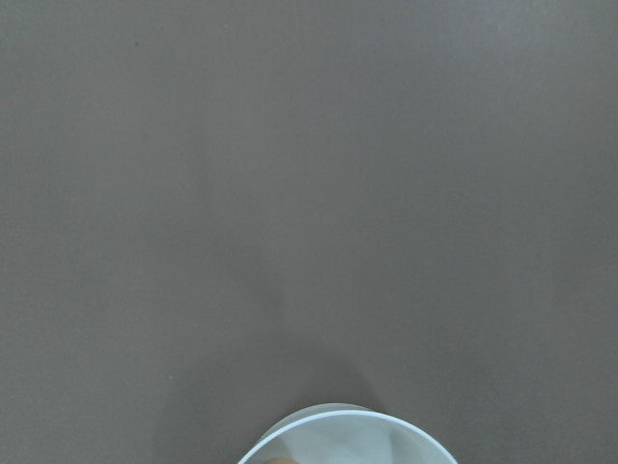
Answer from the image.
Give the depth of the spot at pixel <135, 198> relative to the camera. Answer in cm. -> 23.2 cm
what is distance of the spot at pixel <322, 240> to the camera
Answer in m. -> 0.239 m
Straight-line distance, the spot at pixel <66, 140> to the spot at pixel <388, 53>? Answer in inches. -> 7.0 in
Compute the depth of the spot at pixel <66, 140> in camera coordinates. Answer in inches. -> 9.1 in
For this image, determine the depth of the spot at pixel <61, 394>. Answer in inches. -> 8.8 in
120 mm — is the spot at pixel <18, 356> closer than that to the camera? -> no
